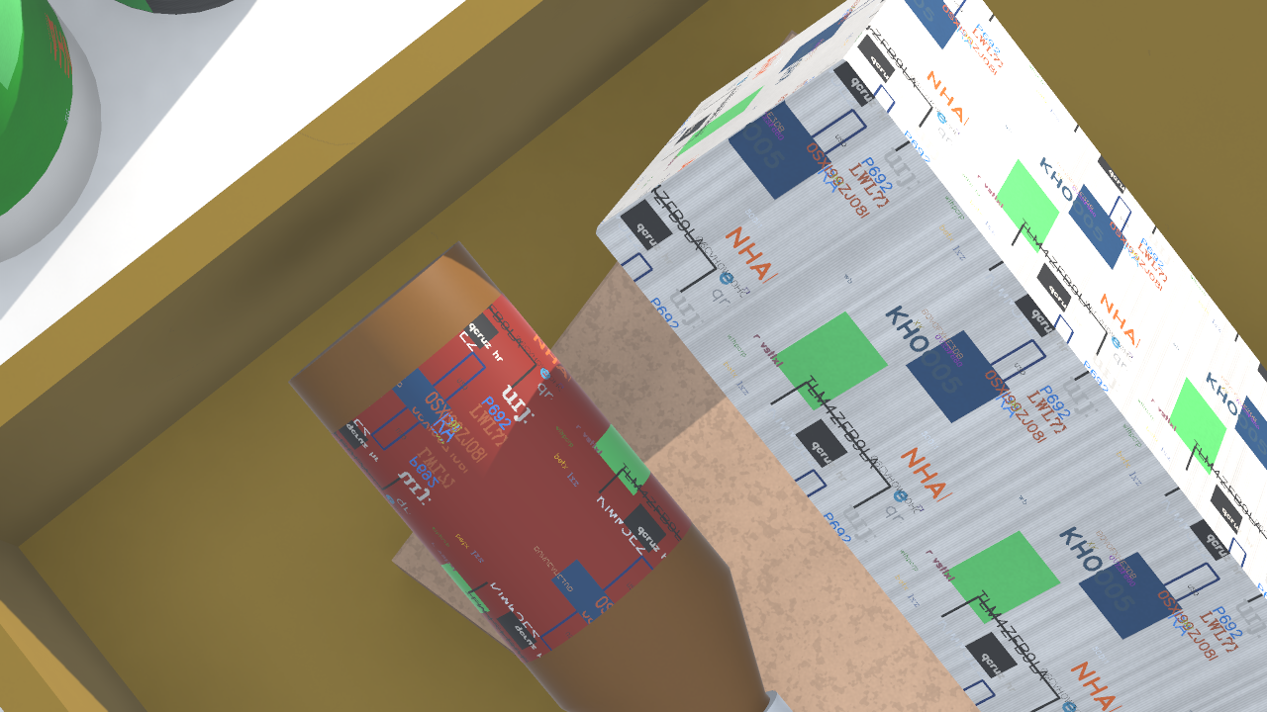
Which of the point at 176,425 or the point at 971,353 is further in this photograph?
the point at 176,425

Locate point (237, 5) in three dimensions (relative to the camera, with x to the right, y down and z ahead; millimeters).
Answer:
(-100, -89, 770)

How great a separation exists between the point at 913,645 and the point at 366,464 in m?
0.14

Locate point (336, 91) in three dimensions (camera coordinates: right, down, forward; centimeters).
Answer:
(-7.5, -6.7, 76.6)

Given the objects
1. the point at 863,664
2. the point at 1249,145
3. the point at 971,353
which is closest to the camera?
the point at 971,353

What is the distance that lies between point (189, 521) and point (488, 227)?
0.10 m

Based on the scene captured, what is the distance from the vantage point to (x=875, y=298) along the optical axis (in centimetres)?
59.9

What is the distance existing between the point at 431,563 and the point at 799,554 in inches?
3.40

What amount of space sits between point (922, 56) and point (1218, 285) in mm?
182

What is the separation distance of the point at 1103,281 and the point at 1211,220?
15.3cm

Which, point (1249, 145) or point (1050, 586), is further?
point (1249, 145)

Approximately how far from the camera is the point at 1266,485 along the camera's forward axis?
0.63 meters

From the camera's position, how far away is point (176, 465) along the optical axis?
750 mm

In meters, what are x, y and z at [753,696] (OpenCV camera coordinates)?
(0.027, 0.076, 0.679)

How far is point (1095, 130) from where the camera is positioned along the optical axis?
762mm

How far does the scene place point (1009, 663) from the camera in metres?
0.63

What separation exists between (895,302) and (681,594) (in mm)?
101

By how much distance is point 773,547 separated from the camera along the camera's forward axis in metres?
0.71

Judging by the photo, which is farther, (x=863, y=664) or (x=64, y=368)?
(x=863, y=664)

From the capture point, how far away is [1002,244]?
1.932 feet

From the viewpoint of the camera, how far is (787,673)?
709 millimetres

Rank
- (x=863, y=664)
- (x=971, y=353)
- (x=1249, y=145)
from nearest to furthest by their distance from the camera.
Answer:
(x=971, y=353) → (x=863, y=664) → (x=1249, y=145)

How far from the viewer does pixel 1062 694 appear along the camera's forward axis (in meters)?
0.63
